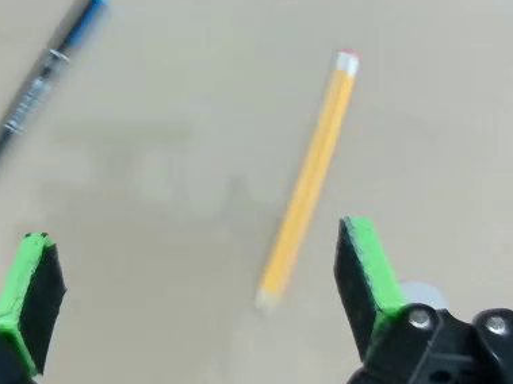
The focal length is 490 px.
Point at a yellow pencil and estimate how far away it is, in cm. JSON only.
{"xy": [309, 180], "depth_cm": 30.6}
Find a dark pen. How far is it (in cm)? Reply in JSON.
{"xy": [38, 88], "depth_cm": 27.8}
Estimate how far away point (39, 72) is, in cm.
28.0
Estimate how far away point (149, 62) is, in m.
0.293
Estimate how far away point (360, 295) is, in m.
0.108
